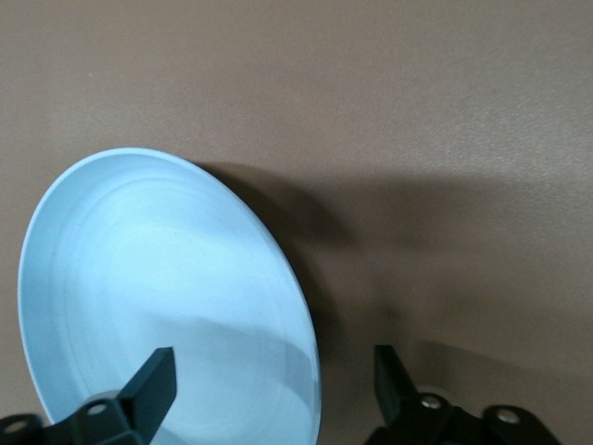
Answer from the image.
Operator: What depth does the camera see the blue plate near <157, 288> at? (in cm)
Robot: It's about 20.4 cm away.
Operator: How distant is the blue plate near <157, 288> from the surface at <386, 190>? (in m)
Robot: I'd say 0.138 m.
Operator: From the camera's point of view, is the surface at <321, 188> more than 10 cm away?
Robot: yes
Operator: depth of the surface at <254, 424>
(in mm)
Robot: Its depth is about 186 mm.
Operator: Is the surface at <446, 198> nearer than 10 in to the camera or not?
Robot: yes
